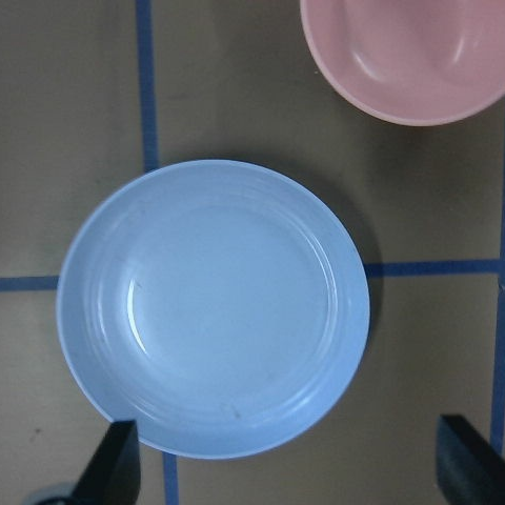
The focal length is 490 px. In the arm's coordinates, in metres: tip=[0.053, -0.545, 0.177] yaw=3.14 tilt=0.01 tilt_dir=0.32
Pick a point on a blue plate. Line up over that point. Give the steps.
Blue plate: pixel (211, 295)
Spot straight below the gripper: (268, 312)
Error right in the image ≈ -0.039 m
Error up in the image ≈ 0.013 m
Image right, in the arm's axes = (cos(yaw), sin(yaw)) = (cos(3.14), sin(3.14)) = (-1.000, 0.002)
Image up, in the arm's axes = (-sin(yaw), cos(yaw)) = (-0.002, -1.000)
Move = error right × image right + error up × image up = -0.039 × (-1.000, 0.002) + 0.013 × (-0.002, -1.000) = (0.039, -0.013) m
Goal = tip + move = (0.053, -0.545) + (0.039, -0.013) = (0.092, -0.558) m
Distance to move = √(0.039² + (-0.013)²) = 0.041 m
Lined up before the move (within 0.02 m)? 0.041 ≥ 0.02, so no
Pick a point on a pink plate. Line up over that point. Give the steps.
Pink plate: pixel (416, 62)
Spot straight below the gripper: (268, 312)
Error right in the image ≈ 0.094 m
Error up in the image ≈ 0.161 m
Image right, in the arm's axes = (cos(yaw), sin(yaw)) = (cos(3.14), sin(3.14)) = (-1.000, 0.002)
Image up, in the arm's axes = (-sin(yaw), cos(yaw)) = (-0.002, -1.000)
Move = error right × image right + error up × image up = 0.094 × (-1.000, 0.002) + 0.161 × (-0.002, -1.000) = (-0.094, -0.161) m
Goal = tip + move = (0.053, -0.545) + (-0.094, -0.161) = (-0.041, -0.706) m
Distance to move = √((-0.094)² + (-0.161)²) = 0.186 m
Lined up before the move (within 0.02 m)? 0.186 ≥ 0.02, so no
